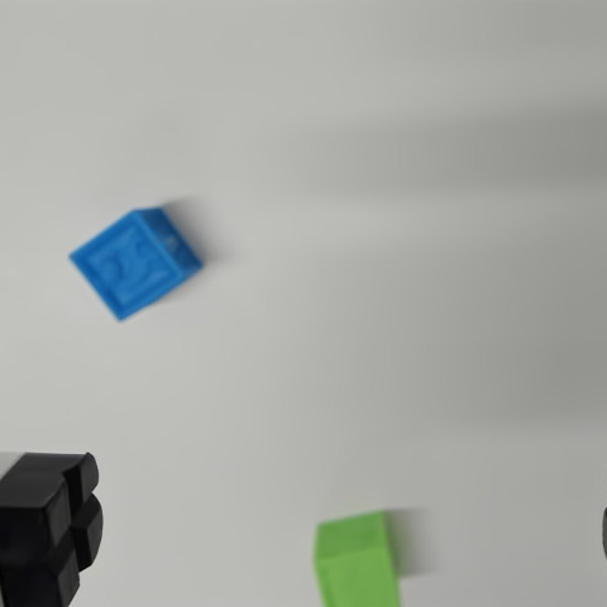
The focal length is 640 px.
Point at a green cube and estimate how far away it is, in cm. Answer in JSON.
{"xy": [358, 563], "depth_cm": 45.1}
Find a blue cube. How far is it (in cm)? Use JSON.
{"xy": [137, 261], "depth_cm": 41.9}
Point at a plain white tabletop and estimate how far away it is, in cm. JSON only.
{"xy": [458, 253], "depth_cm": 46.5}
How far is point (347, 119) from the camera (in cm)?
45.0
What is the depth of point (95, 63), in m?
0.442
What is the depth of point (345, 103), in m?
0.448
